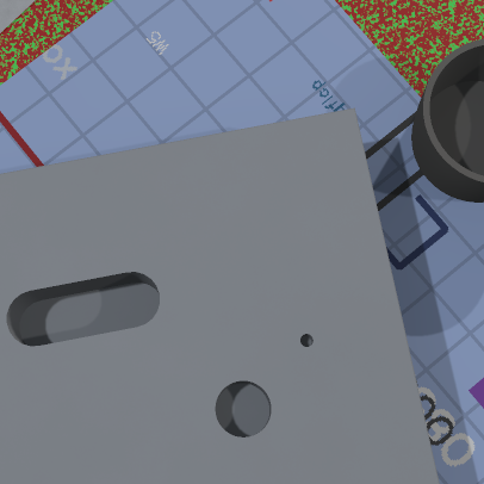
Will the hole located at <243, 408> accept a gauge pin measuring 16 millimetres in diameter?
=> yes
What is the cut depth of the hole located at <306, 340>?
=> 8 millimetres
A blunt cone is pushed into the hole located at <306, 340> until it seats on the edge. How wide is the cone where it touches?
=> 6 millimetres
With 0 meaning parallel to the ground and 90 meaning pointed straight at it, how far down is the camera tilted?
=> 78°
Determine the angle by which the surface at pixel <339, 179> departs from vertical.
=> 90°
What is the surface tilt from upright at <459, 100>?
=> 90°
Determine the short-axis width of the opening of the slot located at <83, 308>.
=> 24 millimetres
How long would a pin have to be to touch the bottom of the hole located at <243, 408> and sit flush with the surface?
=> 15 millimetres
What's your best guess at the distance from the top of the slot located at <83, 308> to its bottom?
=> 27 millimetres
